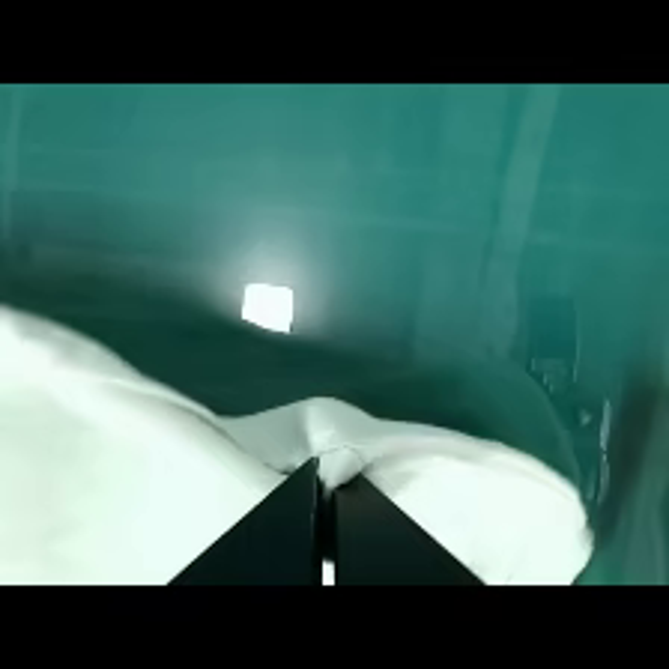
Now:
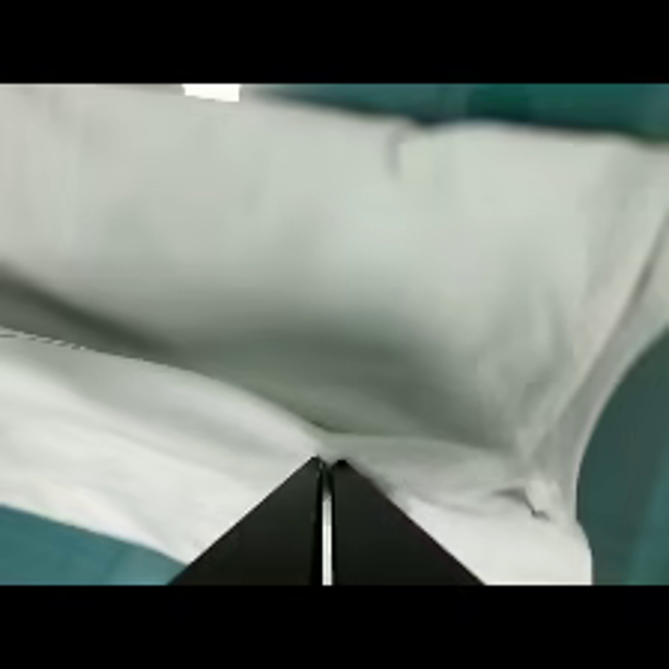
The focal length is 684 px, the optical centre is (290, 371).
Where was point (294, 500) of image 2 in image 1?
on the gripper
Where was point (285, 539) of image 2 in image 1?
on the gripper
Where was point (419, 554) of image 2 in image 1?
on the gripper
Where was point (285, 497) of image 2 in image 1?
on the gripper
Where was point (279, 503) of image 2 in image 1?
on the gripper
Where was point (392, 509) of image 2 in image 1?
on the gripper
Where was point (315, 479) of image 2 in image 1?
on the gripper
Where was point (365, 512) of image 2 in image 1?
on the gripper
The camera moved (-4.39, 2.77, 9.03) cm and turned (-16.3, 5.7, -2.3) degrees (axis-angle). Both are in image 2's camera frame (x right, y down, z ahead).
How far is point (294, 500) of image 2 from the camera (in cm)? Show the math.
Match in image 1: it moves with the camera, so can't triangulate
Estimated depth ≈ 13.8 cm
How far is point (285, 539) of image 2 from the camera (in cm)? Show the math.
Match in image 1: it moves with the camera, so can't triangulate
Estimated depth ≈ 12.0 cm
